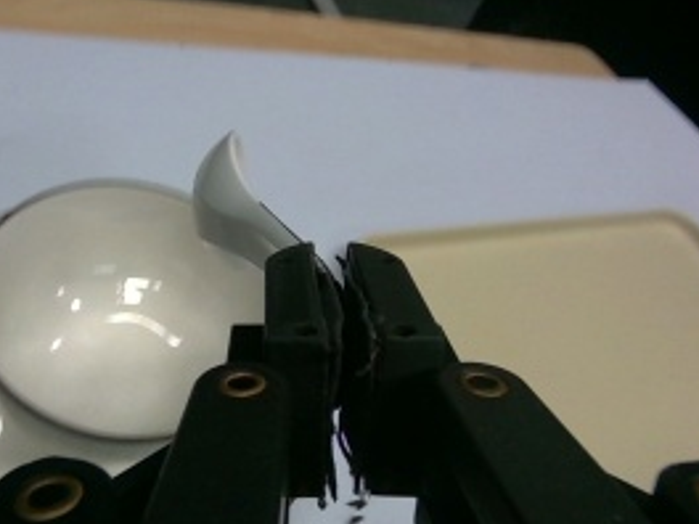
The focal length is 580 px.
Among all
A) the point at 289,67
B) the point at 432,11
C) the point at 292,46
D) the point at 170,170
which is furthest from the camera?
the point at 432,11

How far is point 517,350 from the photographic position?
1.218 feet

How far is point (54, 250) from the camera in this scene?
0.717 ft

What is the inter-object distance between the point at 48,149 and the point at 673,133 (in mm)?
659

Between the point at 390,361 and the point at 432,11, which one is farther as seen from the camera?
the point at 432,11

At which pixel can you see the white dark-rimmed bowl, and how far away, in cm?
(99,321), 24.4 cm

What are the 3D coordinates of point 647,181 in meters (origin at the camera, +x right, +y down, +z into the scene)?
(0.283, -0.077, 0.594)

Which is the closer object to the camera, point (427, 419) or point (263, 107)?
point (427, 419)

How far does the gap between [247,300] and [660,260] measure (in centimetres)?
40.2

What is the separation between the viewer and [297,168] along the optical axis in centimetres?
39.6

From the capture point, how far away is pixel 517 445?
0.208 feet

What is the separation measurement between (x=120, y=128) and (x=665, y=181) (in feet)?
1.716

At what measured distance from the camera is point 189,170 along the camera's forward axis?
1.155 feet

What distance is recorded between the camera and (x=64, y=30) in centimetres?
41.4

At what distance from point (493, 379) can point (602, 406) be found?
1.098 ft

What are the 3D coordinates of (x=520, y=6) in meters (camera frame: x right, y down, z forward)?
(0.426, -0.651, 1.542)

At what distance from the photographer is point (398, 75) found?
1.743 feet

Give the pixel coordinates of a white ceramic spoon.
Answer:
(234,202)

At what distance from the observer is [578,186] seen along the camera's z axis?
53.5cm
